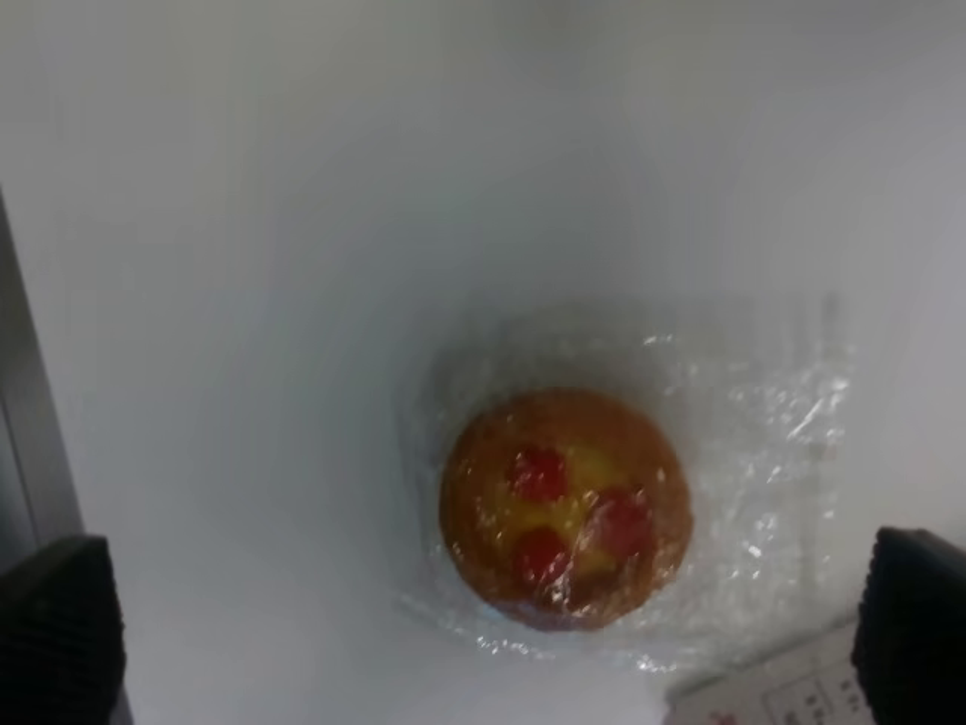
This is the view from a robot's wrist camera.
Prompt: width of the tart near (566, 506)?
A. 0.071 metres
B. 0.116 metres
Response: A

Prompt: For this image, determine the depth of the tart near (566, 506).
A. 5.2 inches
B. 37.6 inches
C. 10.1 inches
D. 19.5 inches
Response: C

